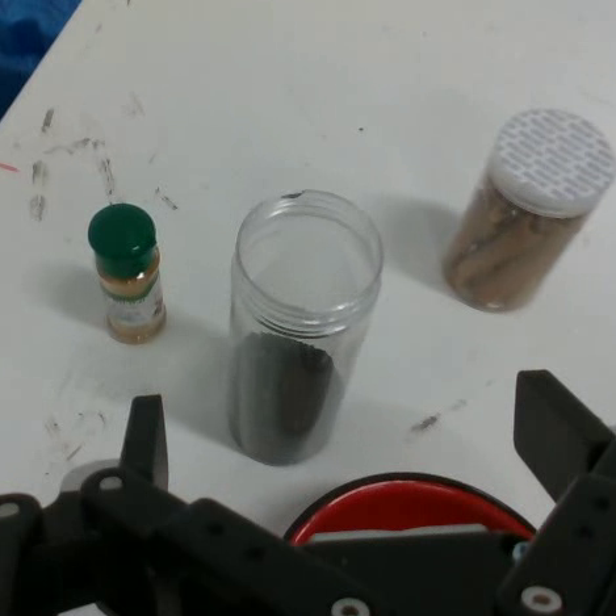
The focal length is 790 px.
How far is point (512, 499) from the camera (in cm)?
45.4
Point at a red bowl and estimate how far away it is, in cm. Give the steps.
Pixel: (396, 499)
Edges: (307, 510), (505, 504)
Span in the image = sqrt((505 - 307)^2 + (510 - 504)^2) = 198 px
Real span: about 9.7 cm
Depth = focal length * real span / span in the image = 790 * 9.7 / 198 = 38.7 cm
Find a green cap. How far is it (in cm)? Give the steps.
Pixel: (121, 230)
Edges: (122, 204), (122, 277)
Span in the image = 277 - 204 = 73 px
Real span: about 4.0 cm
Depth = focal length * real span / span in the image = 790 * 4.0 / 73 = 43.3 cm
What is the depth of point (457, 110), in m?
0.60
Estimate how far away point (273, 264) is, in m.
0.33
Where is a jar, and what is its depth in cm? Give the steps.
Pixel: (308, 256)
Edges: (230, 320), (364, 335)
Span in the image = sqrt((364 - 230)^2 + (335 - 320)^2) = 135 px
Real span: about 6.0 cm
Depth = focal length * real span / span in the image = 790 * 6.0 / 135 = 35.1 cm
